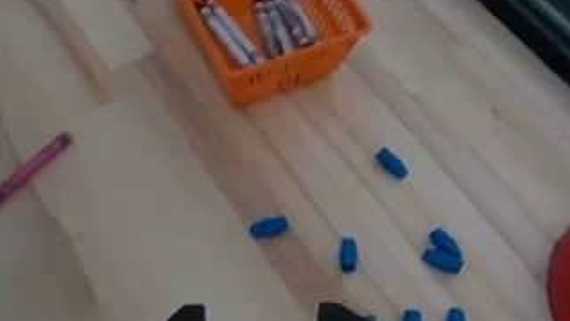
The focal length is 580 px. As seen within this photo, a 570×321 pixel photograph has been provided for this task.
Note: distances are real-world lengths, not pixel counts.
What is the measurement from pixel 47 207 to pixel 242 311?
155mm

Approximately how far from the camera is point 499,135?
45.8cm

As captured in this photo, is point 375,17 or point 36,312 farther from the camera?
point 375,17

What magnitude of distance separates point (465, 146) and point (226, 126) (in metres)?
0.17

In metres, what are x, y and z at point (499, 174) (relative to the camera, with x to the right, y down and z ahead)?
(0.150, 0.012, 0.440)

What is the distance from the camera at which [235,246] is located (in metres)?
0.39

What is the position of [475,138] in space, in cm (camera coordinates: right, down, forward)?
(13.7, -1.4, 45.4)

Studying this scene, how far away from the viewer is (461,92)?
475mm

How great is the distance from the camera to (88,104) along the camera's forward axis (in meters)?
0.44

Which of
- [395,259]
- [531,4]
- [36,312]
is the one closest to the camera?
[36,312]

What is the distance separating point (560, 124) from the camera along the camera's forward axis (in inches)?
18.40

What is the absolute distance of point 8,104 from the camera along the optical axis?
430 mm

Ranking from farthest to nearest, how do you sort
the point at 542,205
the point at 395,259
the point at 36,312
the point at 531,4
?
the point at 531,4
the point at 542,205
the point at 395,259
the point at 36,312

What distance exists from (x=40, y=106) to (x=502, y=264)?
349mm

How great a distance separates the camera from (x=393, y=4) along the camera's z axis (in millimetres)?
515

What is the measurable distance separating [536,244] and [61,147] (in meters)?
0.34

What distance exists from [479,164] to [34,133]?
32.6 centimetres

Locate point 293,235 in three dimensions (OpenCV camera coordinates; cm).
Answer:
(0.5, 5.2, 39.9)

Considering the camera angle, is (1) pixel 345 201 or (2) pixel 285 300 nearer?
(2) pixel 285 300

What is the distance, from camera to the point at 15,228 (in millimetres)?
380

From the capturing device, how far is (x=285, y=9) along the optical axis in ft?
1.60

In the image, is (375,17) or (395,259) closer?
(395,259)

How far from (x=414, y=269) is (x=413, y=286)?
0.01 meters
